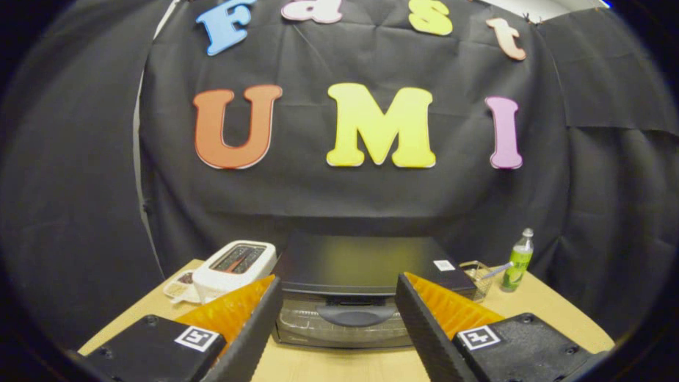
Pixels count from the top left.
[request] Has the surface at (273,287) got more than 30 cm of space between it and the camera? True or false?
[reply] False
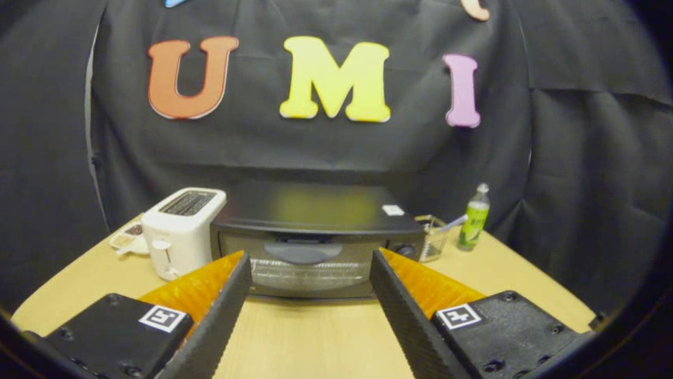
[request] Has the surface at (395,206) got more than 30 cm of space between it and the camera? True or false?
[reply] True
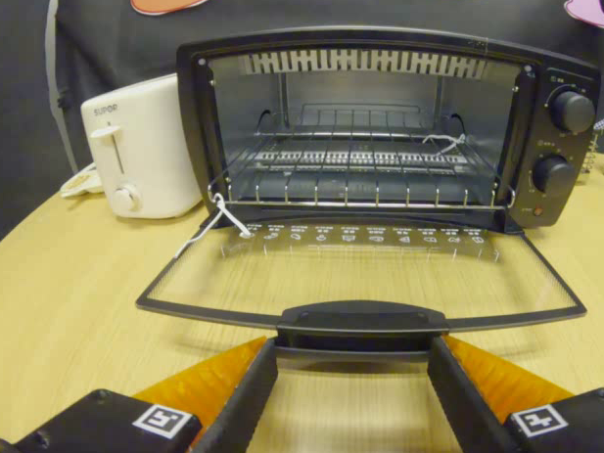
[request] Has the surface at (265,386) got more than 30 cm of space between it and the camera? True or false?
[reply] False
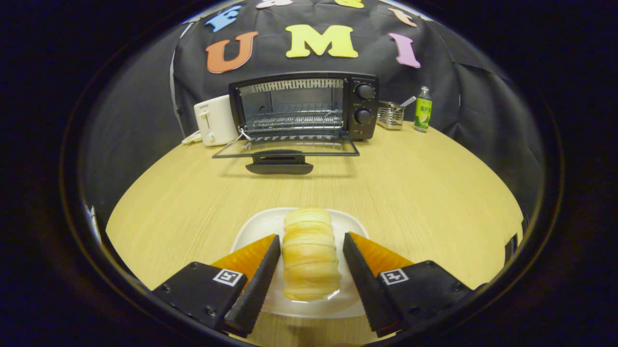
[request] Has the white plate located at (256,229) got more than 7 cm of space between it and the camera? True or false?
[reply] True
